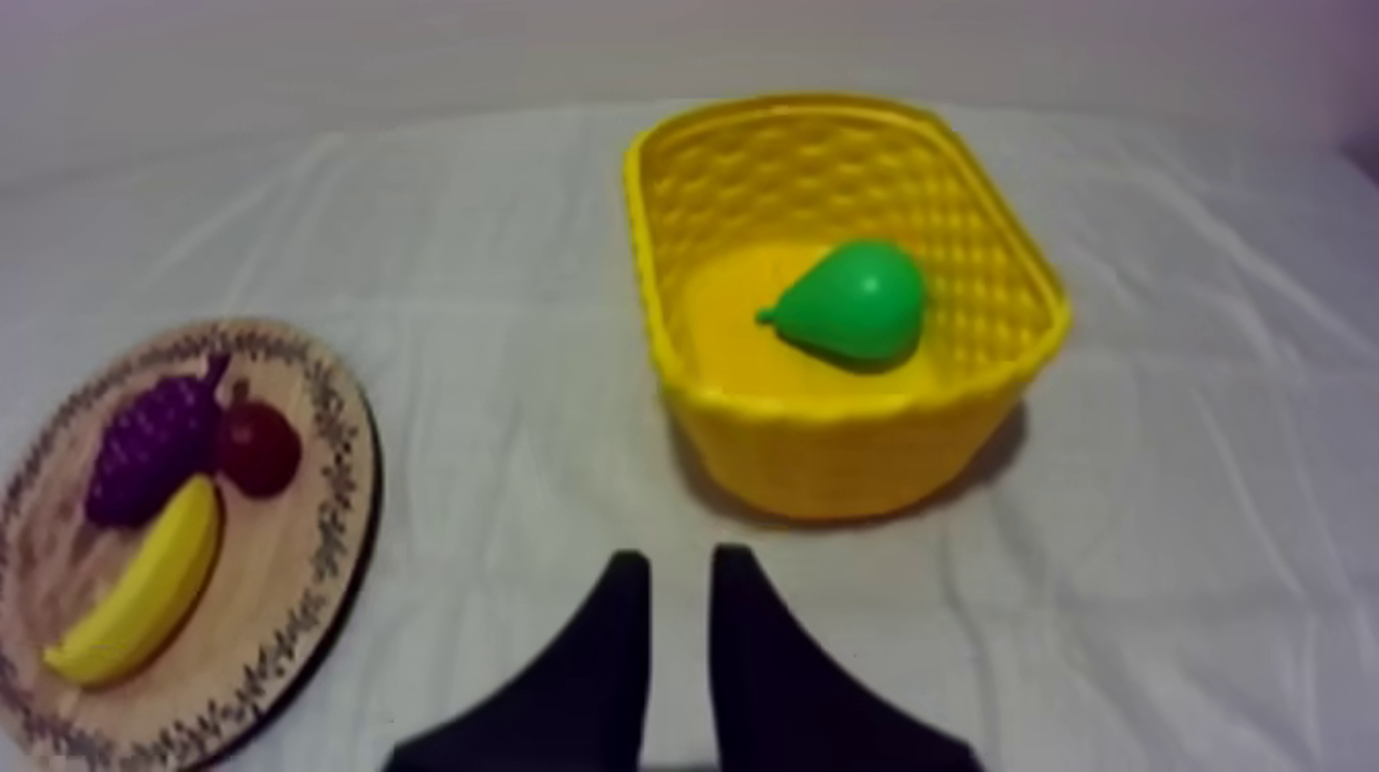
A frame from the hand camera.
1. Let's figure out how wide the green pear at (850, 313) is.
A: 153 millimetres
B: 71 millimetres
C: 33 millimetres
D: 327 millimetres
B: 71 millimetres
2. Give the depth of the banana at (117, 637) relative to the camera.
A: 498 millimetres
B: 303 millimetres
B: 303 millimetres
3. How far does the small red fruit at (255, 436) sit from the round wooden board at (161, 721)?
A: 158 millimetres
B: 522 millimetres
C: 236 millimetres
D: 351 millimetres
A: 158 millimetres
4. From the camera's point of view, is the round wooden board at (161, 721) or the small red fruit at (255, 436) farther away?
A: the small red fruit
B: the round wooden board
A: the small red fruit
